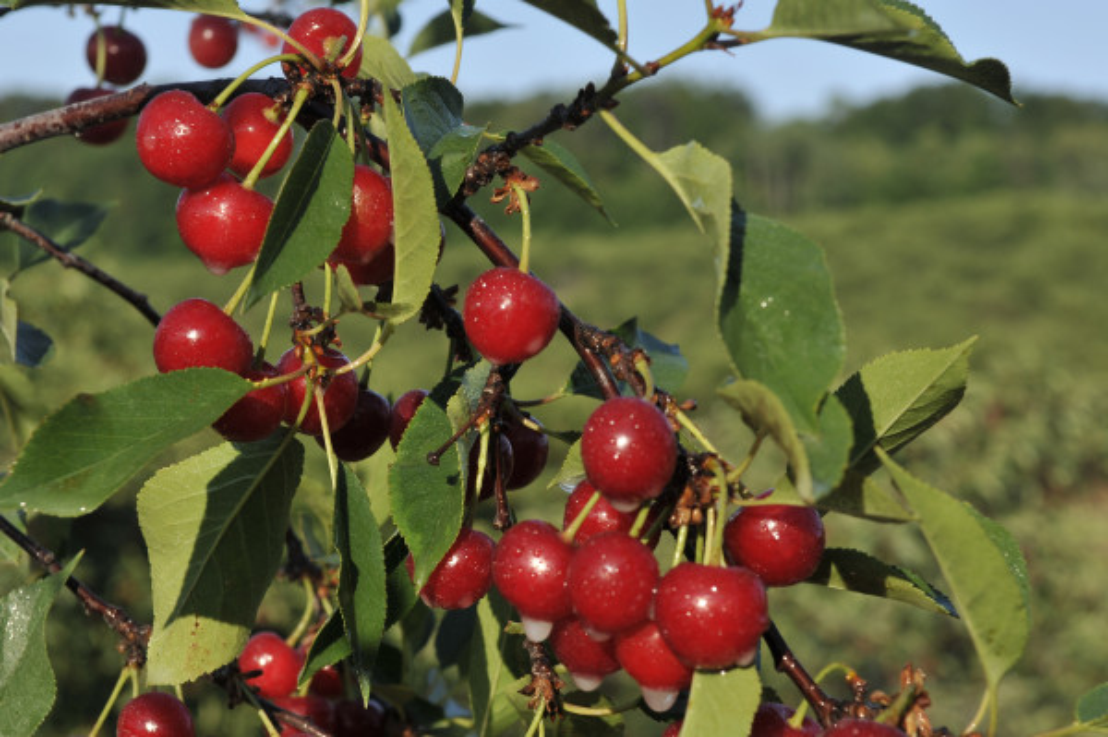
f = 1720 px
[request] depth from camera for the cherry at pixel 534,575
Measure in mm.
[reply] 344
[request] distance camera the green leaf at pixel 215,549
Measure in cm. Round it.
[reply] 37
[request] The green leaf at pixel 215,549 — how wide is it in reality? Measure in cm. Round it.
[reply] 3
